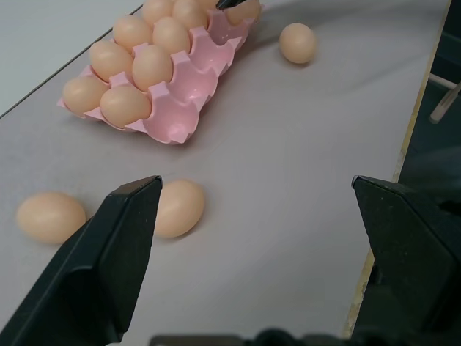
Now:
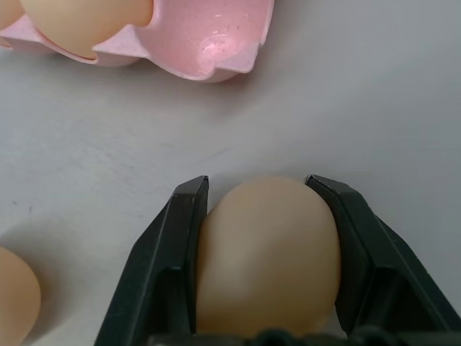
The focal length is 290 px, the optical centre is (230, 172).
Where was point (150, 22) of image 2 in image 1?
[149, 117]
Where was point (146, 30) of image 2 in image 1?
[147, 120]
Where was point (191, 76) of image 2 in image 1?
[163, 141]
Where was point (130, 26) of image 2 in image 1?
[141, 119]
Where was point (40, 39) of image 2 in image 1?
[103, 119]
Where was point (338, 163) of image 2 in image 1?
[215, 181]
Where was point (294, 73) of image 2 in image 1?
[208, 144]
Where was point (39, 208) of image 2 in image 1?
[84, 189]
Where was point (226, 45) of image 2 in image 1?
[180, 129]
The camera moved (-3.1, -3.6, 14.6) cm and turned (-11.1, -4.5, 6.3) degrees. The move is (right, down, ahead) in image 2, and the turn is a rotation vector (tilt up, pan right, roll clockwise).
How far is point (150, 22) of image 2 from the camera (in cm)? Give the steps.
Same point in image 1: (149, 117)
Lens distortion: small
Corrected for the turn = (149, 117) rotated by (11.1, 4.5, -6.3) degrees = (161, 66)
Shift in y = 66 - 22 = 44 px
Pixels from centre = 66 - 172 = -106 px
Depth = (focal length · move down - pixels from centre · move ahead) / shift = (290 · (-3.6) - (-106) · 14.6) / 44 = (-1044 - (-1547.6)) / 44 = 503.6 / 44 = 11.4 cm
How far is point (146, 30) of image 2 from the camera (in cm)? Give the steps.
Same point in image 1: (147, 120)
Lens distortion: small
Corrected for the turn = (147, 120) rotated by (11.1, 4.5, -6.3) degrees = (159, 70)
Shift in y = 70 - 30 = 40 px
Pixels from centre = 70 - 172 = -102 px
Depth = (focal length · move down - pixels from centre · move ahead) / shift = (290 · (-3.6) - (-102) · 14.6) / 40 = (-1044 - (-1489.2)) / 40 = 445.2 / 40 = 11.1 cm
